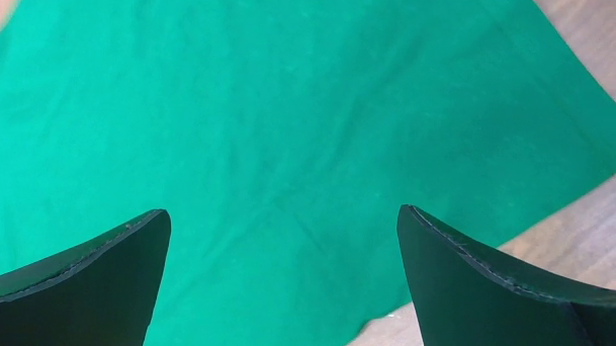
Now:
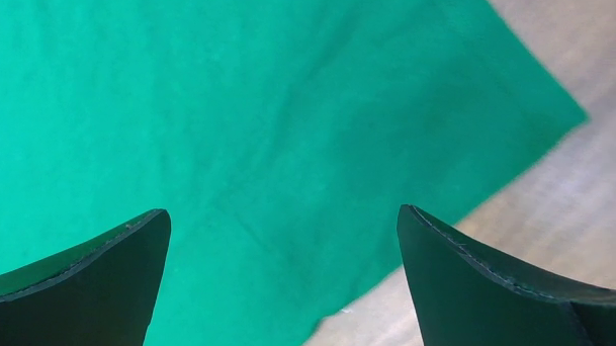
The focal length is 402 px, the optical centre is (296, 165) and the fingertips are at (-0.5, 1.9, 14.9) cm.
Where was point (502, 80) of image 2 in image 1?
[564, 105]
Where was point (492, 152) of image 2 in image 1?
[549, 173]
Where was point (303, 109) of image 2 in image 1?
[368, 121]
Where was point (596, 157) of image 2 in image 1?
out of view
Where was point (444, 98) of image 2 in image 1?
[505, 120]
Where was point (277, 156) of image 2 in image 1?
[339, 162]
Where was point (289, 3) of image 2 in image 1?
[362, 23]
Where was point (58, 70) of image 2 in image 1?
[145, 71]
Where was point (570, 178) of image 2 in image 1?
out of view
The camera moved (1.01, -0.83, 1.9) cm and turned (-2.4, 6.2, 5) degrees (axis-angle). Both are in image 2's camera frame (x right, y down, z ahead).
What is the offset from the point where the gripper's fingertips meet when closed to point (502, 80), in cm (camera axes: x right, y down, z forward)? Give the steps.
In image 1: (564, 105)
Lens distortion: small
With the camera's turn undone = (564, 105) rotated by (2.4, -6.2, -5) degrees = (501, 72)
Parallax in y = 72 - 80 = -8 px, too small to triangulate
Estimated depth: about 19.0 cm
Right of the camera: about 9.9 cm
Down from the camera: about -4.1 cm
From the fingertips = (right, down, depth) - fingertips = (9.9, -4.1, 19.0) - (-0.5, 1.9, 14.9) = (10.4, -6.0, 4.1) cm
Would the fingertips close on that exact spot? no
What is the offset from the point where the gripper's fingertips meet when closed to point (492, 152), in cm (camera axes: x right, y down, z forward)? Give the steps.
In image 1: (549, 173)
Lens distortion: small
With the camera's turn undone = (549, 173) rotated by (2.4, -6.2, -5) degrees = (491, 137)
Parallax in y = 137 - 152 = -15 px
Pixels from centre = 137 - 165 = -28 px
Depth = (focal length * move down - pixels from centre * move ahead) / parallax = (402 * (-0.83) - (-28) * 1.9) / (-15) = (-333.66 - (-53.2)) / (-15) = -280.46 / (-15) = 18.7 cm
Right of the camera = (x - centre x) * depth / focal length = (492 - 296) * 18.7 / 402 = 9.1 cm
Down from the camera = (y - centre y) * depth / focal length = (152 - 165) * 18.7 / 402 = -0.6 cm
From the fingertips = (right, down, depth) - fingertips = (9.1, -0.6, 18.7) - (-0.5, 1.9, 14.9) = (9.6, -2.5, 3.8) cm
Would the fingertips close on that exact spot? no
